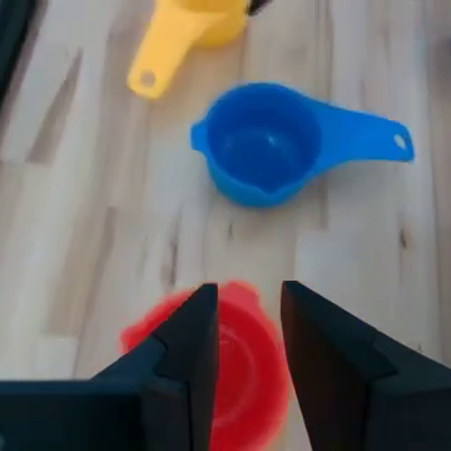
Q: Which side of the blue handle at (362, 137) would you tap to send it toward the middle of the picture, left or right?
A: right
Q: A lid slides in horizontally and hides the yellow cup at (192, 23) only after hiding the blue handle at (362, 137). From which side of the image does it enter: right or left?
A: right
